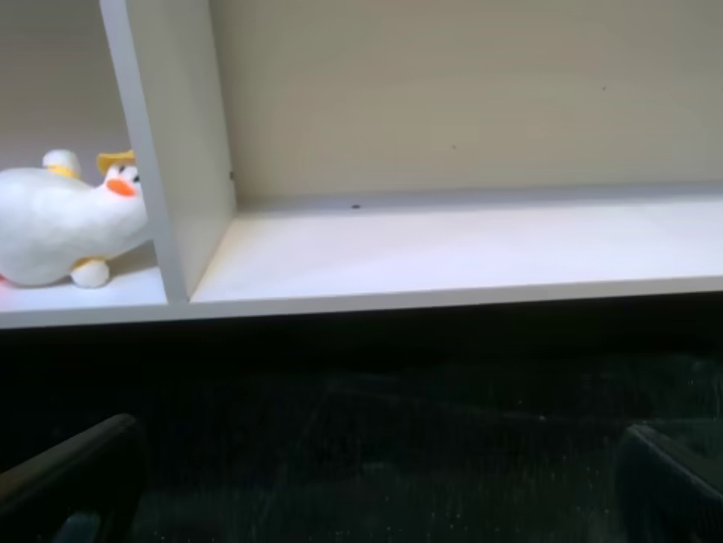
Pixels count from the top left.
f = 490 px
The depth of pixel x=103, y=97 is 16.9 inches.
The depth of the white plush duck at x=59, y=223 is 12.2 inches.
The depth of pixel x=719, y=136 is 18.8 inches.
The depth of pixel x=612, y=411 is 13.2 inches.
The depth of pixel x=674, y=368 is 14.6 inches.
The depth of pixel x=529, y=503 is 10.8 inches.
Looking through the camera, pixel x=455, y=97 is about 17.7 inches away.
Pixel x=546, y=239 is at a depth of 15.0 inches.
